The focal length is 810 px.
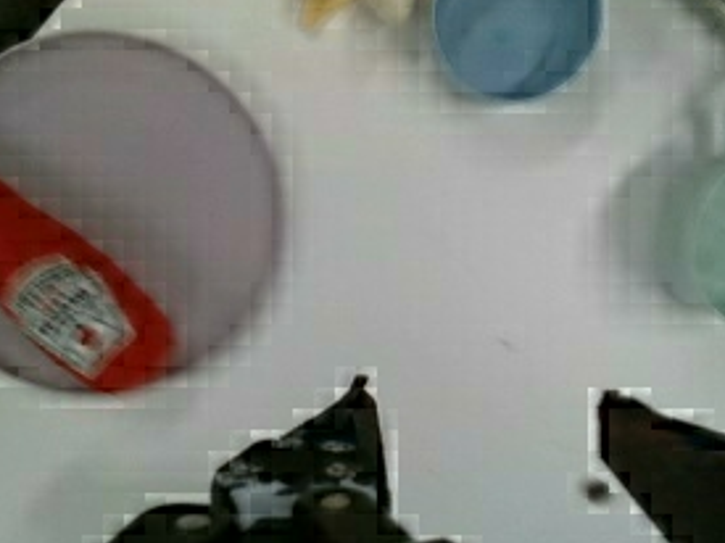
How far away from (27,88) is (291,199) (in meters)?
0.197

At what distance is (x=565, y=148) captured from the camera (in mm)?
589

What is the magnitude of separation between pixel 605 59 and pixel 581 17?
0.047 m

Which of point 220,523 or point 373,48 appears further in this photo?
point 373,48

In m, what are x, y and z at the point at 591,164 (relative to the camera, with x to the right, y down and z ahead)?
(0.164, -0.076, 0.589)

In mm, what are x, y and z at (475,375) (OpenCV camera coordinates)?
(81, 74, 581)

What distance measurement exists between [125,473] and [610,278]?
371 mm

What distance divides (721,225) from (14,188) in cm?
49.4

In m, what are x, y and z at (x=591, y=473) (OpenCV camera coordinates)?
(0.163, 0.144, 0.587)

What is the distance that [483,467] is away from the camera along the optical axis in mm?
581

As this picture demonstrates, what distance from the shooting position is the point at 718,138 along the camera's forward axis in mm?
592

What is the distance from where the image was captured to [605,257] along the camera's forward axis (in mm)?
588

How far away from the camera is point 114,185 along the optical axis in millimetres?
562

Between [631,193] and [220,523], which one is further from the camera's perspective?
[631,193]

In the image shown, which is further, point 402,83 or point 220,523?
point 402,83

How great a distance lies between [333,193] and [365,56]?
100mm

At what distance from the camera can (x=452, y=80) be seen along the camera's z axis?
584 millimetres

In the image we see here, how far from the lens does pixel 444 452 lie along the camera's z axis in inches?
22.81

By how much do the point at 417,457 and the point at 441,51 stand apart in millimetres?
283

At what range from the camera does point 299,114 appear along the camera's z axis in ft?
1.886

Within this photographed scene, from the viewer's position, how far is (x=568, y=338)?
23.07 inches
